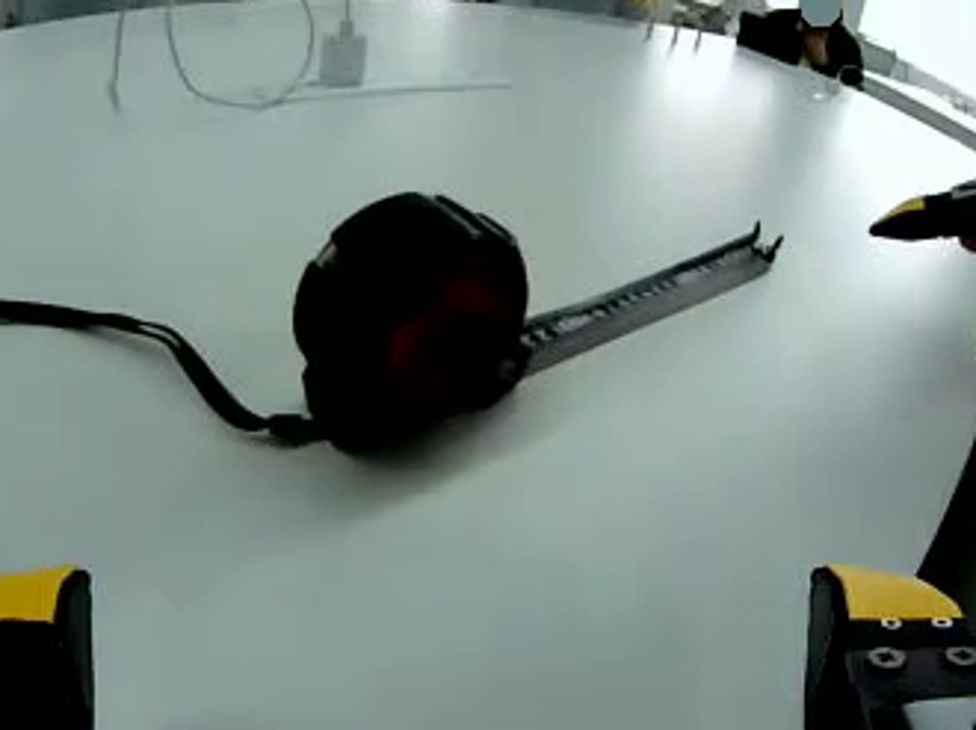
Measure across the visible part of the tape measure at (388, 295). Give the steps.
True size ≈ 8.3 cm
Edges: (366, 209), (425, 432)
Apparent size = √((425 − 366)² + (432 − 209)²) = 231 px
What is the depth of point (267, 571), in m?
0.18
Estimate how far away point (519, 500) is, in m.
0.23
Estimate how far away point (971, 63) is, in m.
3.67
